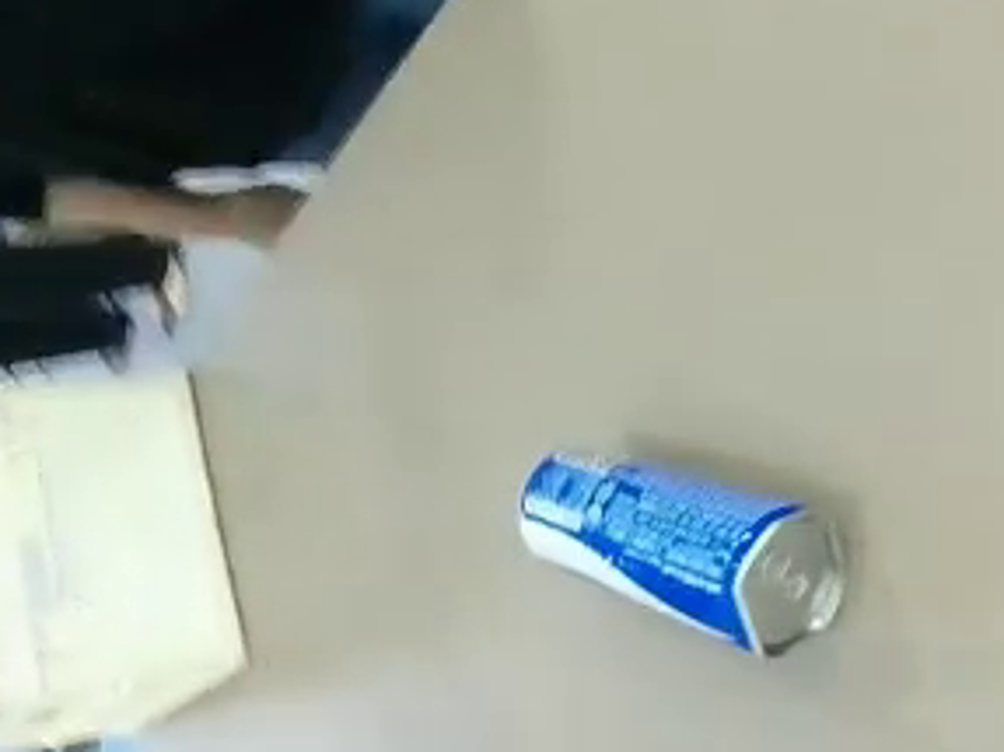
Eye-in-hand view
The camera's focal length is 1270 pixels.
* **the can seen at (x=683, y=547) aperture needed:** 47 millimetres
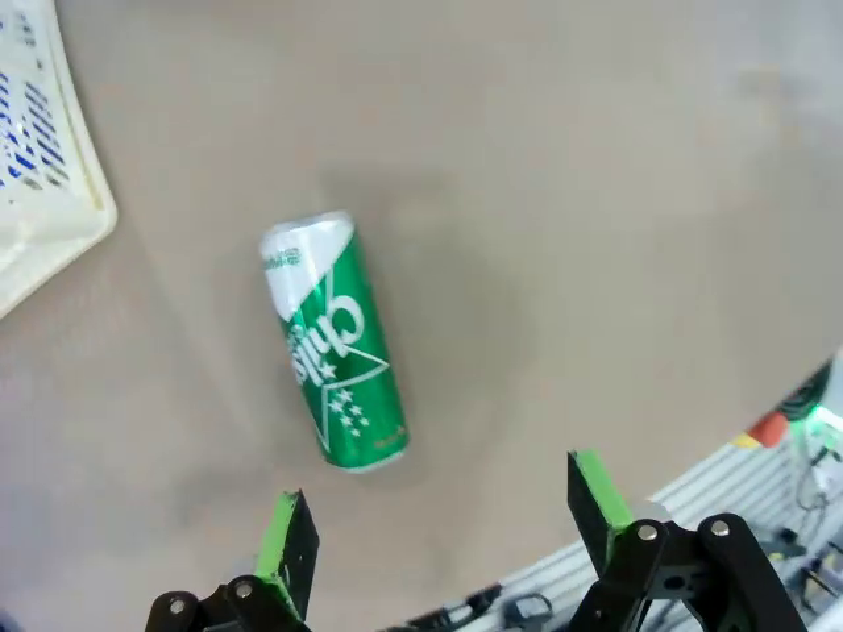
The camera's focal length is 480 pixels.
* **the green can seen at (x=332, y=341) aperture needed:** 50 millimetres
